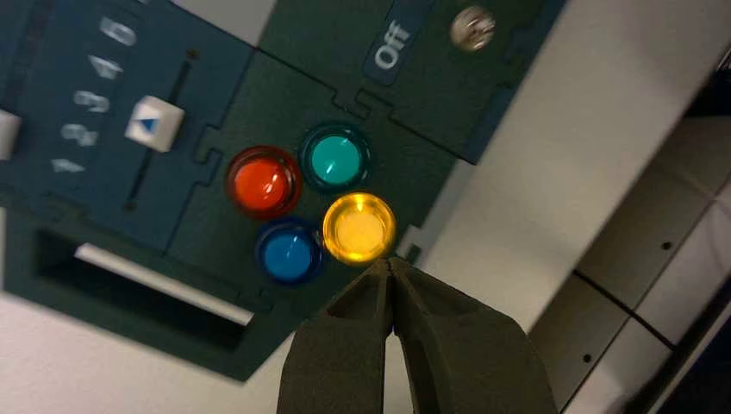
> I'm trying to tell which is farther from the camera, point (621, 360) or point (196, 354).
It's point (621, 360).
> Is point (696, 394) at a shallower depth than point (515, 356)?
Nope.
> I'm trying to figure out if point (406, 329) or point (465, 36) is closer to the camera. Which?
Point (406, 329), I think.
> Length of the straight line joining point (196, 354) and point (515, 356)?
It's about 159 millimeters.
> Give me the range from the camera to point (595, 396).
Roughly 386 millimeters from the viewpoint.
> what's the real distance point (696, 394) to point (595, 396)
111 millimeters
